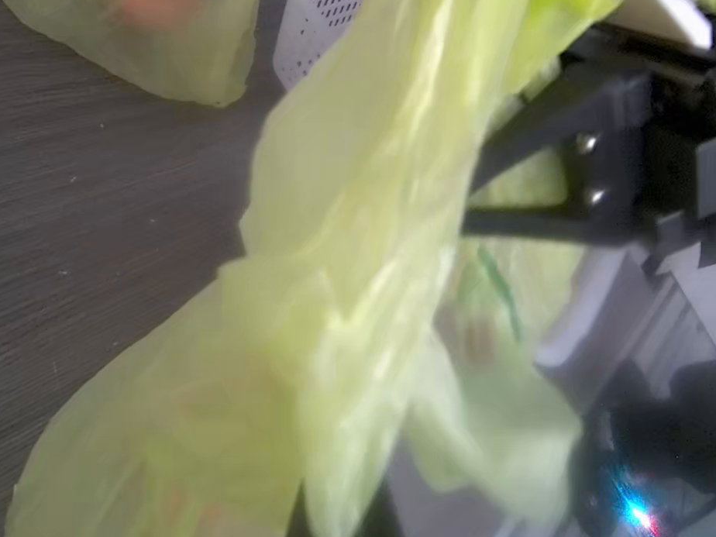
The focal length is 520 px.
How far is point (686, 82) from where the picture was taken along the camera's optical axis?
15.5 cm

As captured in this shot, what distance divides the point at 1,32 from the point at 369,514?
0.37 metres

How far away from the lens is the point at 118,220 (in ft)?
1.07

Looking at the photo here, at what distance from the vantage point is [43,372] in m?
0.28

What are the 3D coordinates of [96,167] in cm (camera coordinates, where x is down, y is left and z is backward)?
(-6.3, 17.0, -32.4)

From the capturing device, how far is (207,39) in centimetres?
33.2

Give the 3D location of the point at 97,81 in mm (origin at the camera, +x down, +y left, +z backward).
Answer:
(-122, 181, -336)

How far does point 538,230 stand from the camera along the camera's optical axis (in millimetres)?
187

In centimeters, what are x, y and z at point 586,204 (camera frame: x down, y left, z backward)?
(-2.2, -7.9, -18.3)

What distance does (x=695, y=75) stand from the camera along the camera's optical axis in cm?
15.4

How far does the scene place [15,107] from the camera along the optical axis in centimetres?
30.3

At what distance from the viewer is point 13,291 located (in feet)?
0.93

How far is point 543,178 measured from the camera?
0.19 meters

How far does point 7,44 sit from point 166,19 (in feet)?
0.33
